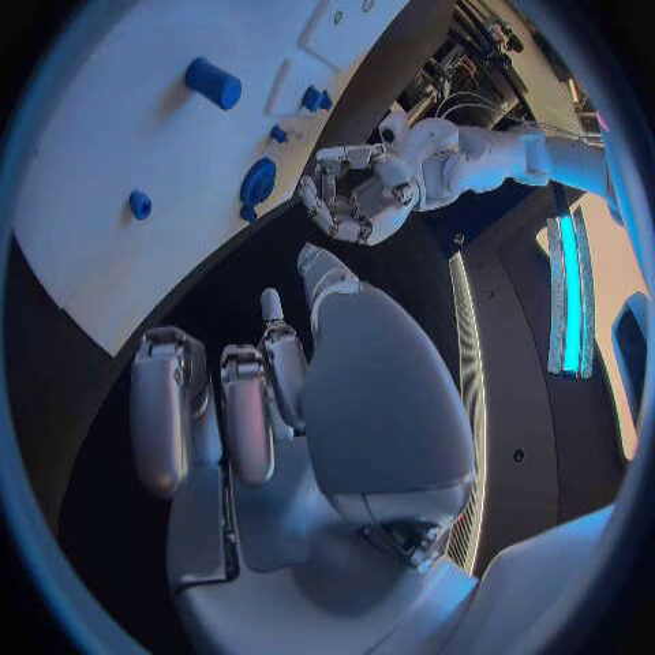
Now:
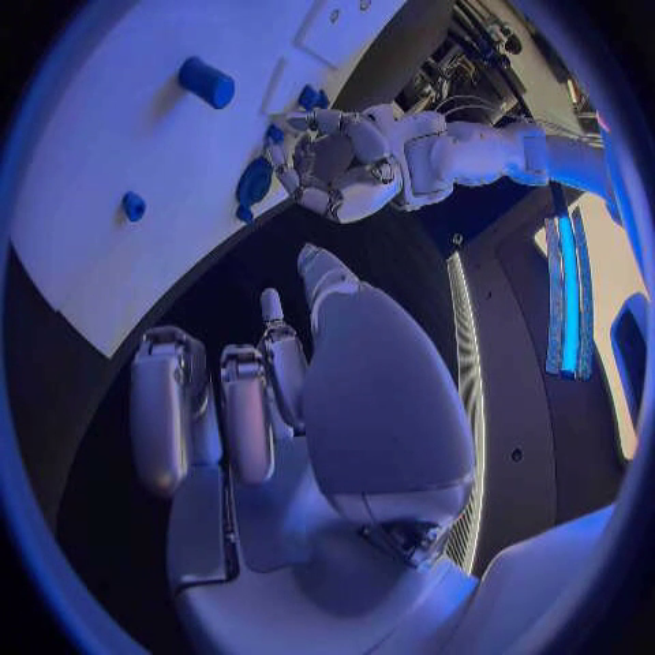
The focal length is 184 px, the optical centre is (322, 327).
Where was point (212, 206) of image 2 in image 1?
[215, 206]
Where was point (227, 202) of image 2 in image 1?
[231, 202]
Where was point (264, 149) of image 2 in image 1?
[267, 149]
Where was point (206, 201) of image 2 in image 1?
[210, 201]
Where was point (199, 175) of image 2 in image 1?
[204, 175]
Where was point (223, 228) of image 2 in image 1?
[227, 227]
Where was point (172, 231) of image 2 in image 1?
[176, 230]
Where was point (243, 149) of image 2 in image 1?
[247, 149]
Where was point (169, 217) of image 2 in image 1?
[173, 217]
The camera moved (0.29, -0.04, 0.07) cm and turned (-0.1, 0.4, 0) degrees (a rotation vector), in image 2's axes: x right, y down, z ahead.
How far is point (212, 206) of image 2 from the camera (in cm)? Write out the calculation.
In image 1: (215, 206)
Lens distortion: too large to triangulate
Estimated depth ≈ 17.5 cm
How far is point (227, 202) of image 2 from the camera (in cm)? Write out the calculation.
In image 1: (231, 202)
Lens distortion: too large to triangulate
Estimated depth ≈ 19.6 cm
